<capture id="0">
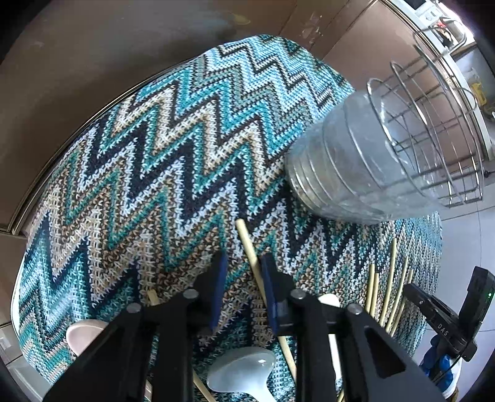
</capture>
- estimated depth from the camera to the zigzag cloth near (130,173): 11.3 centimeters
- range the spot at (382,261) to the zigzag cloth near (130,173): 25.9 centimeters
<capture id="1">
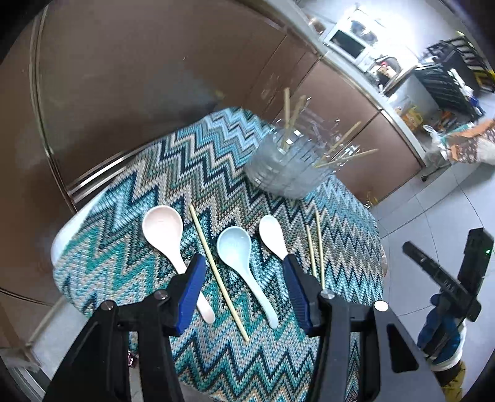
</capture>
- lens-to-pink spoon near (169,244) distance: 20.9 centimeters
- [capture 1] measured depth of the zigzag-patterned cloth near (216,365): 16.2 centimeters
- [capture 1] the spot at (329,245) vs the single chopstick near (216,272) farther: the spot at (329,245)
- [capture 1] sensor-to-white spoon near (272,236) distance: 28.7 centimeters
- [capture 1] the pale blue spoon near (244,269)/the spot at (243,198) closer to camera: the pale blue spoon near (244,269)
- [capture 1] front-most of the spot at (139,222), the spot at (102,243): the spot at (102,243)
